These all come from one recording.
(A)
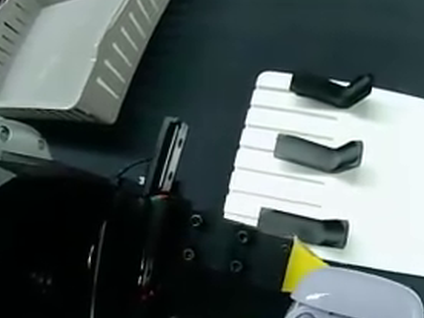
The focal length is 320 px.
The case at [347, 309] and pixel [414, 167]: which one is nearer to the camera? the case at [347, 309]
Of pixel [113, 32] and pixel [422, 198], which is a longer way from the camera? pixel [113, 32]
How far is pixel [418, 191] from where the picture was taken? roughly 22.6 centimetres
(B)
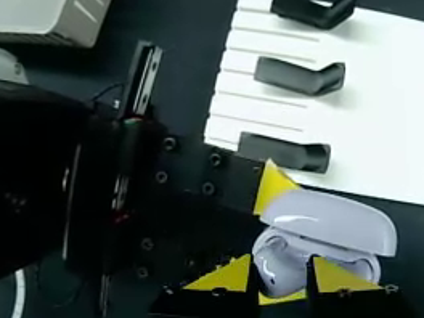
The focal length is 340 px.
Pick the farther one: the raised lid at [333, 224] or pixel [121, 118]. pixel [121, 118]
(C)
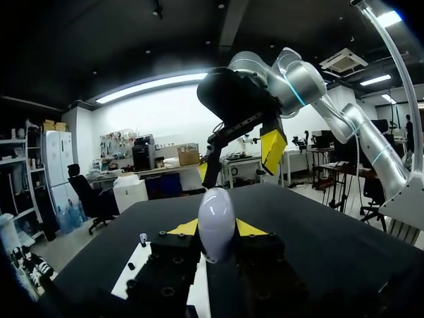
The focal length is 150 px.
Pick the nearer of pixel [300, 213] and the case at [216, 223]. the case at [216, 223]
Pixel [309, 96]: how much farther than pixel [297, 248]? roughly 5.9 centimetres
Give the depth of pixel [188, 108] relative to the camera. roughly 305.9 centimetres
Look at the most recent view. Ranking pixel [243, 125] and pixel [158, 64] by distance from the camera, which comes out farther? pixel [158, 64]
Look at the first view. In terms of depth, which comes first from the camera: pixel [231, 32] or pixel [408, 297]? pixel [408, 297]
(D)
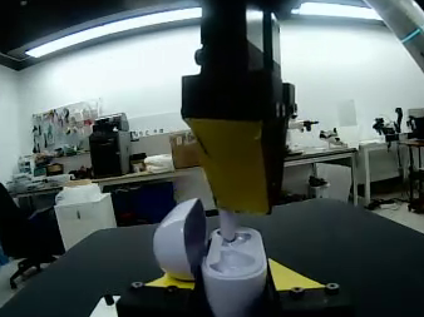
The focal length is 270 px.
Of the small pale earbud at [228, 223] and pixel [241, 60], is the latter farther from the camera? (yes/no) no
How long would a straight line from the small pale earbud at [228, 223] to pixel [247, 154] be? roughly 3.9 centimetres
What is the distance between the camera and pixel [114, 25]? roughly 265.2 centimetres
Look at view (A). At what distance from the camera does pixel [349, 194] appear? roughly 24.5 centimetres
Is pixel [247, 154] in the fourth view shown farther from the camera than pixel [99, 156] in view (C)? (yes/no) no
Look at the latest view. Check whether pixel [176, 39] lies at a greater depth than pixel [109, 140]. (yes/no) yes
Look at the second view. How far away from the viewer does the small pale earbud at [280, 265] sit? roughly 11.0 centimetres
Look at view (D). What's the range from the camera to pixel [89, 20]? roughly 263.6 centimetres
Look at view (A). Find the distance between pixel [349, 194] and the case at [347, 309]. roughly 17.2 centimetres
